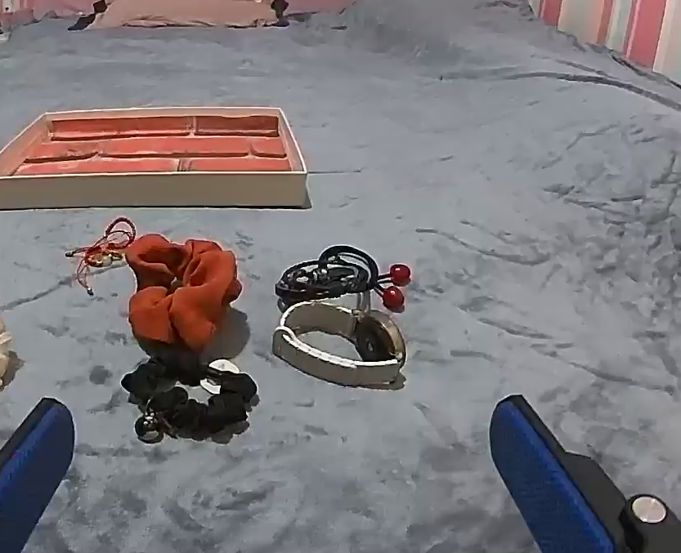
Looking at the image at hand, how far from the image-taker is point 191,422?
0.244 meters

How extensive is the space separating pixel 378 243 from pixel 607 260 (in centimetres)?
23.7

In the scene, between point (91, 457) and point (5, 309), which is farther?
point (5, 309)

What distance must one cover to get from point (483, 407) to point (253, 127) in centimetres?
49.7

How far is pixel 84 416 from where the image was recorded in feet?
0.793

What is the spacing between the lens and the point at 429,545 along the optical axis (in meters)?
0.217

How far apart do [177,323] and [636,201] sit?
0.510 metres

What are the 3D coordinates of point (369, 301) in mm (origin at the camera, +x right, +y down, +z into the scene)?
(22, 19, 377)

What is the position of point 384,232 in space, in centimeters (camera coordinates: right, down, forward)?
(4.0, -4.0, 45.9)

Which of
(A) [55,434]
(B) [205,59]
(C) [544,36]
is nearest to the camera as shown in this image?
(A) [55,434]

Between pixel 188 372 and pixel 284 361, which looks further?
pixel 284 361

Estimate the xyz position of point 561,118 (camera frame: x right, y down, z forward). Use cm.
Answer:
(33.3, -22.8, 67.4)

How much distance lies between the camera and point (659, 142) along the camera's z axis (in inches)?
22.09

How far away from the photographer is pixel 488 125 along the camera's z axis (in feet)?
2.394

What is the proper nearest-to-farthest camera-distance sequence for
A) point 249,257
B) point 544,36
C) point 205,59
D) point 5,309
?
point 5,309, point 249,257, point 205,59, point 544,36

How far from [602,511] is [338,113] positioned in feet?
2.531

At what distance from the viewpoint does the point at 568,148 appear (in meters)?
0.615

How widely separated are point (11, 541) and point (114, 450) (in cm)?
17.4

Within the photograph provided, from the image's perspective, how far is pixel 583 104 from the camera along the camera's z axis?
2.242ft

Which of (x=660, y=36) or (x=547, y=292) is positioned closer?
(x=547, y=292)

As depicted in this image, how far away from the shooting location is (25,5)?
1.694 metres

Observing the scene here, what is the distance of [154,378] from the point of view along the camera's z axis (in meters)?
0.264
